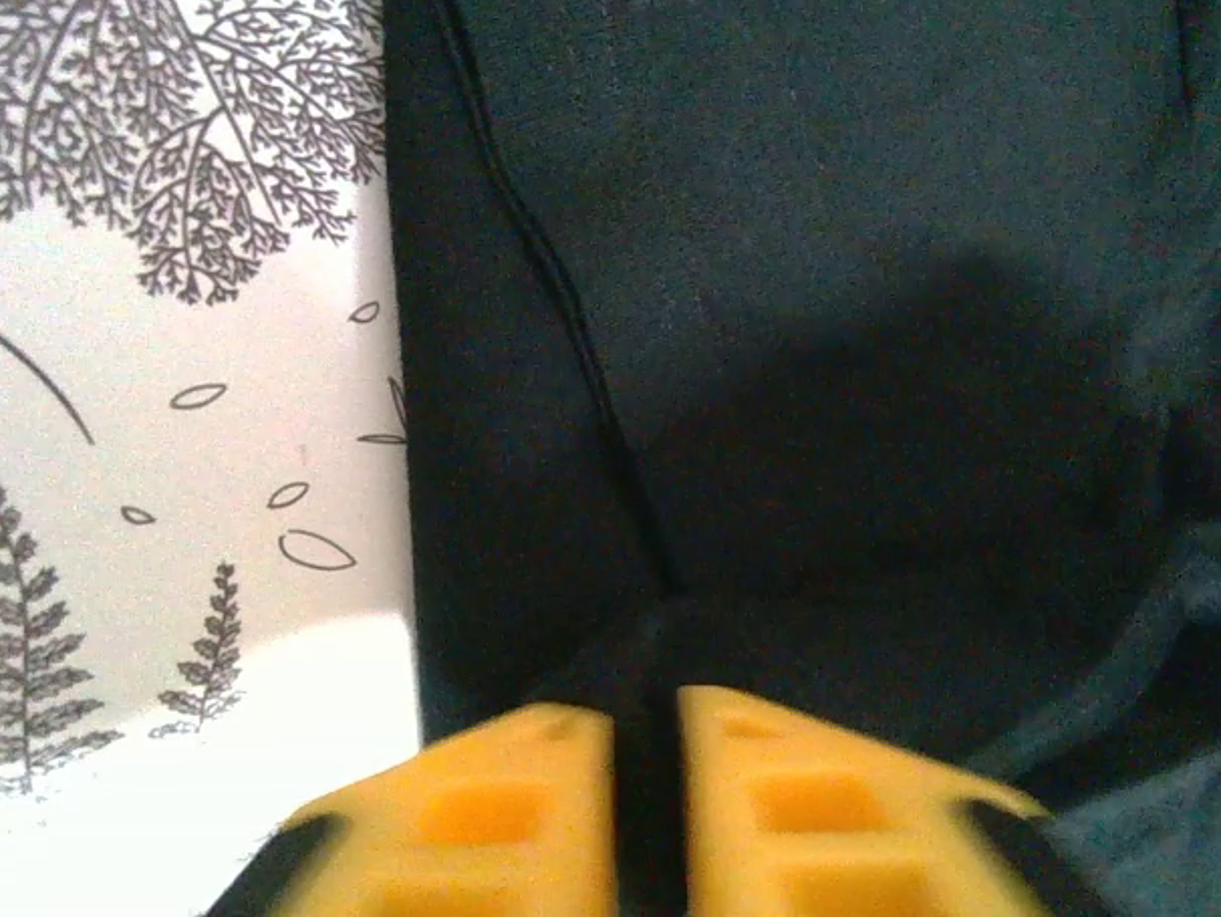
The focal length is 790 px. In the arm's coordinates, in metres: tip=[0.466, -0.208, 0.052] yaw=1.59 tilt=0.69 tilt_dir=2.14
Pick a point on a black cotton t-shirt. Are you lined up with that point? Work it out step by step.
Black cotton t-shirt: at (849, 250)
Going straight down, the gripper lands at: (543, 652)
Offset right in the picture ≈ 0.063 m
Offset up in the picture ≈ 0.061 m
Picture right, in the arm's axes = (cos(yaw), sin(yaw)) = (cos(1.59), sin(1.59)) = (-0.019, 1.000)
Picture up, in the arm's axes = (-sin(yaw), cos(yaw)) = (-1.000, -0.019)
Move = offset right · picture right + offset up · picture up = 0.063 · (-0.019, 1.000) + 0.061 · (-1.000, -0.019) = (-0.062, 0.062) m
New position = tip + move = (0.466, -0.208) + (-0.062, 0.062) = (0.404, -0.146) m
Length of the move = √((-0.062)² + 0.062²) = 0.088 m
Lined up (within 0.02 m)? 0.088 ≥ 0.02, so no
